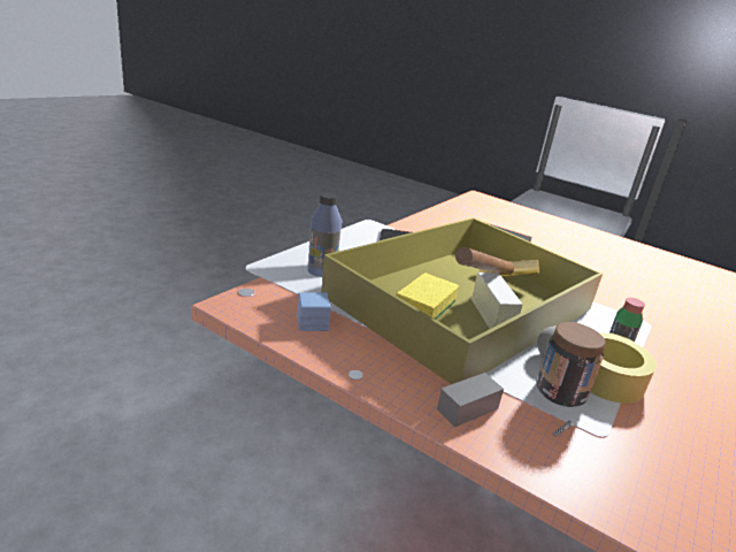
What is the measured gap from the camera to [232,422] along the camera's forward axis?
1467 mm

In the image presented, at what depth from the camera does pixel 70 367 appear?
160.6cm

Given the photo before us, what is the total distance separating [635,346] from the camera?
2.492 ft

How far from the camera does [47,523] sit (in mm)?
1158

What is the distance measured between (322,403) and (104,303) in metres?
0.906

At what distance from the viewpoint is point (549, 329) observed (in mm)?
774

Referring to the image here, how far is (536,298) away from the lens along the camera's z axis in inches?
38.02

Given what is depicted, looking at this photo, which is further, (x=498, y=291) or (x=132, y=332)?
(x=132, y=332)

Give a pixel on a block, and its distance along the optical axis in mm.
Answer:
[495,299], 829 mm

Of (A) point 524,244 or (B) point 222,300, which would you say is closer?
(B) point 222,300

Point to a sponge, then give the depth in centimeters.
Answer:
[429,294], 85.8 centimeters

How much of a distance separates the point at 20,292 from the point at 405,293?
65.14 inches

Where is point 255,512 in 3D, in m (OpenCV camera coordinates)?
(-0.250, 0.535, 1.222)

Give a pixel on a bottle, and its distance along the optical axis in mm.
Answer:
[323, 232], 913 mm

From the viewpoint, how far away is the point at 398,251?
976 millimetres

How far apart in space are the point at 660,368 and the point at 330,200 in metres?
0.602

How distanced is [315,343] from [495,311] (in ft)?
0.938

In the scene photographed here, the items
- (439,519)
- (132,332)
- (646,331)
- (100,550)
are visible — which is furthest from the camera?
(132,332)

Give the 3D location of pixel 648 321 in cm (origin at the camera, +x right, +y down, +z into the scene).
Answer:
(52.2, 8.5, 94.5)

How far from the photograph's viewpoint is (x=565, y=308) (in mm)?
862
